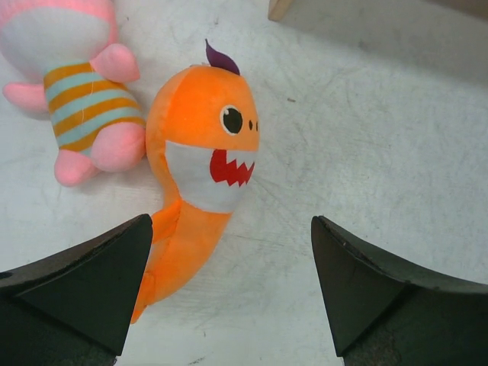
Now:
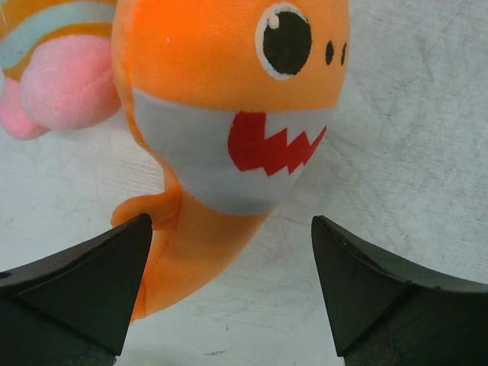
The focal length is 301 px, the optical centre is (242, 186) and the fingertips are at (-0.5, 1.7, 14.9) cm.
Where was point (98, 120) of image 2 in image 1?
[132, 165]
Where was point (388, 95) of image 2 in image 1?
[286, 153]
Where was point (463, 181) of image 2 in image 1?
[339, 199]
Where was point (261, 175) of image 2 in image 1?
[225, 185]
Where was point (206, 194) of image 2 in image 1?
[196, 198]
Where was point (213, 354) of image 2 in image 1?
[195, 363]
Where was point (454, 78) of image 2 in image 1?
[318, 142]
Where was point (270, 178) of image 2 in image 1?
[230, 188]
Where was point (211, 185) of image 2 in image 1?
[199, 192]
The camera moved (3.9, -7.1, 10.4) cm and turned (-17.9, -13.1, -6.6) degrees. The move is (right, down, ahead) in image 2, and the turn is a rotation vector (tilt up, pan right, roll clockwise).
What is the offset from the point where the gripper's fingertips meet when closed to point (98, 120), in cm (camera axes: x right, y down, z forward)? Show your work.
In image 1: (132, 165)
Lens distortion: small
Without the rotation = (132, 165) rotated by (17.9, 13.1, 6.6) degrees = (209, 60)
Parallax in x = 209 − 98 = 111 px
Pixels from centre = 209 − 242 = -33 px
Depth = (focal length × move right − pixels from centre × move ahead) / parallax = (301 × 3.9 − (-33) × 10.4) / 111 = (1173.9 − (-343.2)) / 111 = 1517.1 / 111 = 13.7 cm
Right of the camera = (x − centre x) × depth / focal length = (98 − 242) × 13.7 / 301 = -6.6 cm
Down from the camera = (y − centre y) × depth / focal length = (120 − 186) × 13.7 / 301 = -3.0 cm
Offset = (right, down, depth) − fingertips = (-6.6, -3.0, 13.7) − (-0.5, 1.7, 14.9) = (-6.1, -4.7, -1.2) cm
Between the fingers? no
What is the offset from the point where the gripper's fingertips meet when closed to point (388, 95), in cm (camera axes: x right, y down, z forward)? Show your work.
In image 1: (286, 153)
Lens distortion: small
Without the rotation = (286, 153) rotated by (17.9, 13.1, 6.6) degrees = (378, 56)
Parallax in y = 56 − 95 = -39 px
Pixels from centre = 56 − 186 = -130 px
Depth = (focal length × move down − pixels from centre × move ahead) / parallax = (301 × (-7.1) − (-130) × 10.4) / (-39) = (-2137.1 − (-1352)) / (-39) = -785.1 / (-39) = 20.1 cm
Right of the camera ≈ 9.9 cm
Down from the camera ≈ -6.1 cm
Offset = (right, down, depth) − fingertips = (9.9, -6.1, 20.1) − (-0.5, 1.7, 14.9) = (10.4, -7.8, 5.2) cm
Between the fingers? no
